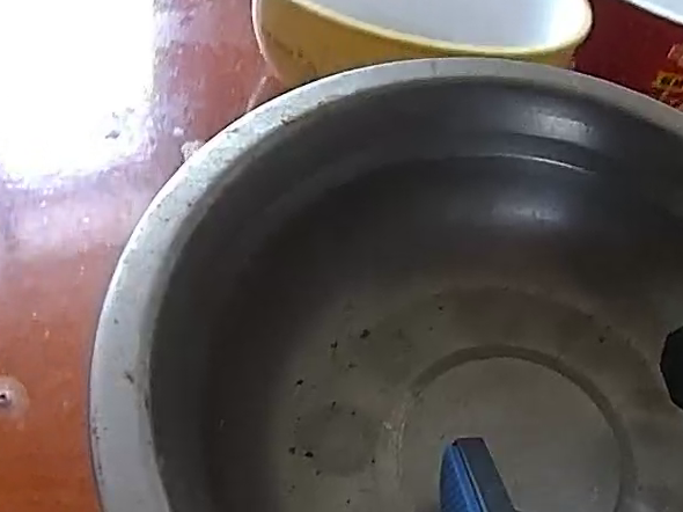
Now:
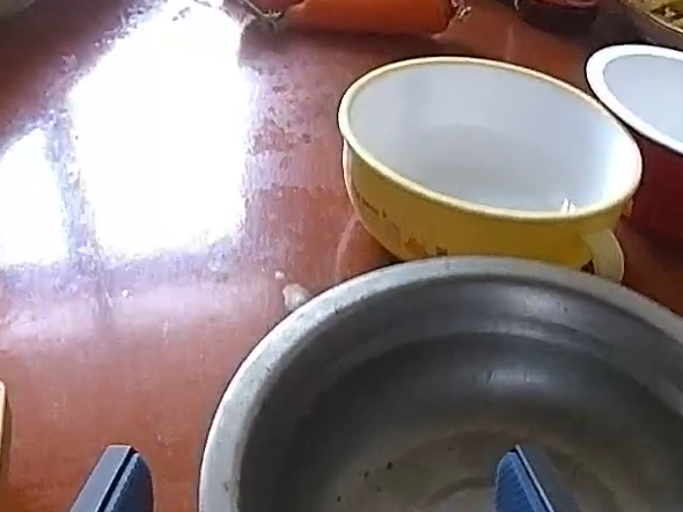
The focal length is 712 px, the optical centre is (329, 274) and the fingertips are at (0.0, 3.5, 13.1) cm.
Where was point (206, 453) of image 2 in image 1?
[99, 333]
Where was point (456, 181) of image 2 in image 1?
[382, 15]
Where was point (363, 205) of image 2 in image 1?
[275, 50]
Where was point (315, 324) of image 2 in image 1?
[235, 157]
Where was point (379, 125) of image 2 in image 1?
out of view
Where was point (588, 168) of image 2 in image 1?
[529, 18]
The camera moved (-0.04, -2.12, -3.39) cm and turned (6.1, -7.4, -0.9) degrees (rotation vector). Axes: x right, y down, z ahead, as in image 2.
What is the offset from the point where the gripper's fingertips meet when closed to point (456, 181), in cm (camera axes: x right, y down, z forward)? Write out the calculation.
In image 1: (382, 15)
Lens distortion: too large to triangulate
Depth: about 29.6 cm
Right of the camera: about 5.4 cm
Down from the camera: about -4.0 cm
Offset = (right, down, depth) - fingertips = (5.4, -4.0, 29.6) - (0.0, 3.5, 13.1) = (5.4, -7.5, 16.5) cm
Between the fingers? no
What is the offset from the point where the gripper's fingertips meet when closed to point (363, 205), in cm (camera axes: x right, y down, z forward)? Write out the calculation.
In image 1: (275, 50)
Lens distortion: too large to triangulate
Depth: about 24.7 cm
Right of the camera = (x - centre x) * depth / focal length = (363 - 329) * 24.7 / 712 = 1.2 cm
Down from the camera = (y - centre y) * depth / focal length = (205 - 274) * 24.7 / 712 = -2.4 cm
Offset = (right, down, depth) - fingertips = (1.2, -2.4, 24.7) - (0.0, 3.5, 13.1) = (1.2, -5.9, 11.6) cm
Between the fingers? no
